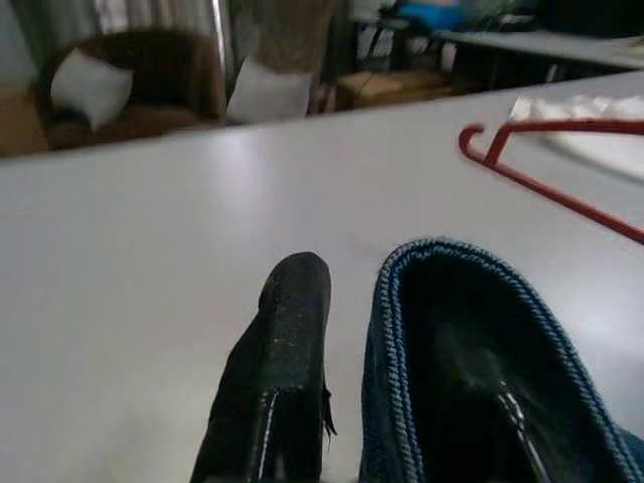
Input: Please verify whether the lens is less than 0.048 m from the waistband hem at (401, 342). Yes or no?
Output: no
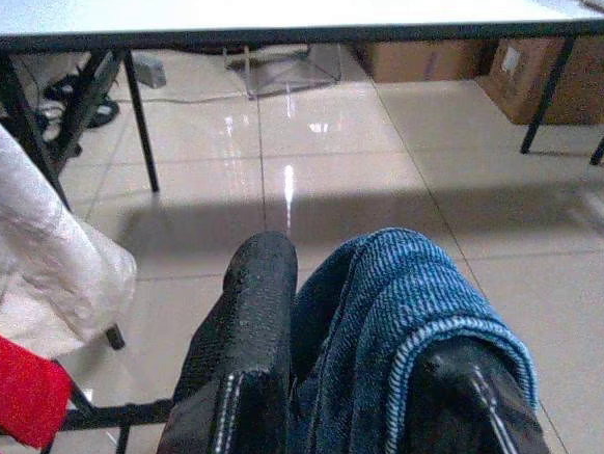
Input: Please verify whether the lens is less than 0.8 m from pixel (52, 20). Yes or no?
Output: yes
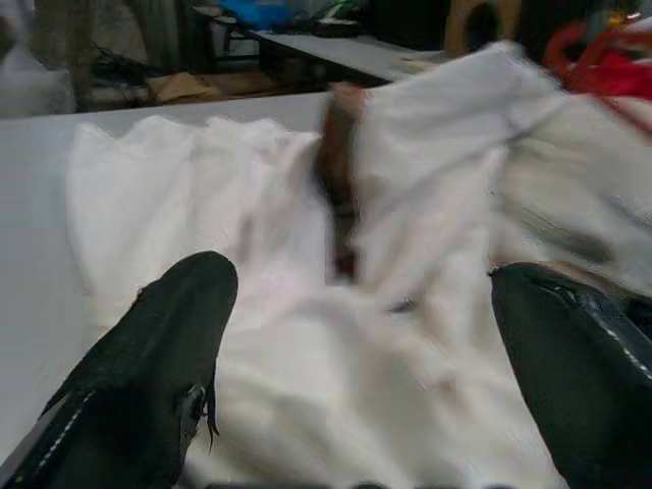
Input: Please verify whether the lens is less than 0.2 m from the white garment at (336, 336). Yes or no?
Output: yes
